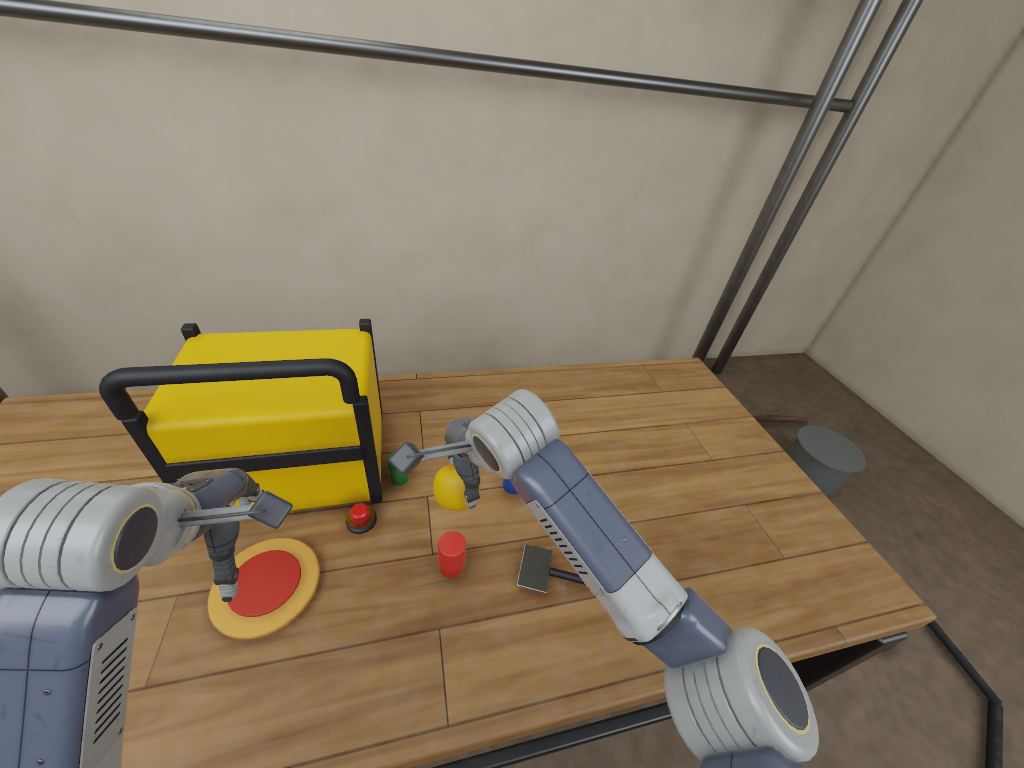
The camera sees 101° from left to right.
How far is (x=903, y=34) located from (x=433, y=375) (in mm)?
2388

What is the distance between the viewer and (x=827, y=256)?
266.6cm

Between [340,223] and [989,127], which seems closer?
[340,223]

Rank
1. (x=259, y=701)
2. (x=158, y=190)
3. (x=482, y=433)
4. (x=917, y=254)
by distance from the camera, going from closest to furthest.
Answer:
(x=482, y=433) < (x=259, y=701) < (x=158, y=190) < (x=917, y=254)

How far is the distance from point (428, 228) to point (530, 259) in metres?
0.549

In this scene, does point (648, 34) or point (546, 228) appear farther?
point (546, 228)

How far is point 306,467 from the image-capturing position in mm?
806

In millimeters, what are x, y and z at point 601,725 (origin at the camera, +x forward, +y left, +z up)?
(1121, -239, -913)

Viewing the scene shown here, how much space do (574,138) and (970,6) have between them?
189.5 cm

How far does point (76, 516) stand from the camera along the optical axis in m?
0.254

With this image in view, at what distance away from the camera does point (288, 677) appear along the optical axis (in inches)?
26.33

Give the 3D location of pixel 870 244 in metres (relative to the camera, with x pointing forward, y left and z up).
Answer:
(2.682, -2.291, 0.892)

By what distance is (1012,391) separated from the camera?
7.005ft

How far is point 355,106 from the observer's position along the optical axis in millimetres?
1632

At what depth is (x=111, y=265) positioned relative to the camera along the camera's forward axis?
5.895ft

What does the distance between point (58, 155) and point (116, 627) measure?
2116mm

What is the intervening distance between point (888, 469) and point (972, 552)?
49.1cm

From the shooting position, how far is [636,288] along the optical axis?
2.493 meters

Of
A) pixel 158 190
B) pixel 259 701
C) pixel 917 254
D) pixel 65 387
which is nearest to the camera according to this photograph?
pixel 259 701

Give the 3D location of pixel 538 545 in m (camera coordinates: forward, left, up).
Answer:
(0.888, -0.056, -0.342)

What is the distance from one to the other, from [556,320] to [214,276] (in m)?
1.736

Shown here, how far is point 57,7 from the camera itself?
1.195 meters

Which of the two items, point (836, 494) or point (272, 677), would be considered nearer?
point (272, 677)
